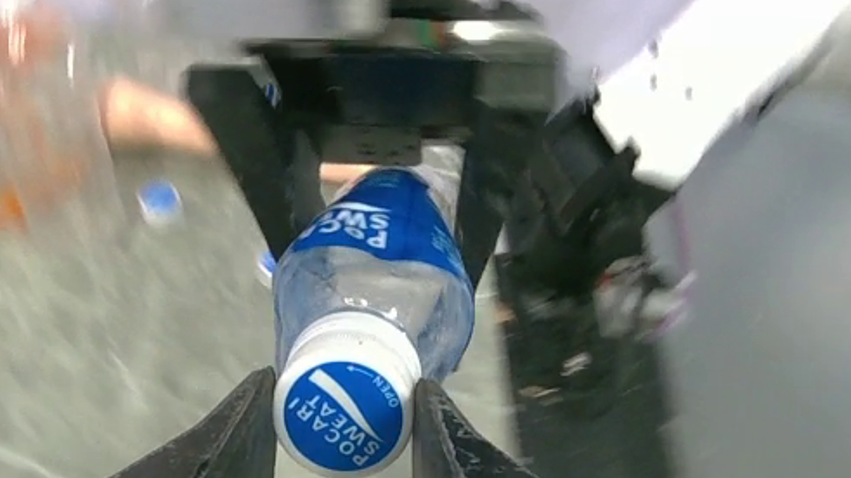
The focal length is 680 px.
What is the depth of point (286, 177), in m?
0.20
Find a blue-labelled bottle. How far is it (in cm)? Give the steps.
Position in the image: (371, 284)
Opposite edges: (276, 312), (474, 312)
Size in the image = 474 − 276 = 198 px
Actual size ≈ 5.2 cm
Distance = focal length × actual size / size in the image = 680 × 5.2 / 198 = 17.9 cm
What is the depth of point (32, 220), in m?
0.49
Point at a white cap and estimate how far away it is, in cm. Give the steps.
Position in the image: (349, 376)
Opposite edges: (278, 383), (411, 404)
Size in the image = √((411 − 278)² + (404 − 383)²) = 135 px
Actual size ≈ 2.7 cm
Distance = focal length × actual size / size in the image = 680 × 2.7 / 135 = 13.6 cm
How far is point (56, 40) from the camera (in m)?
0.36
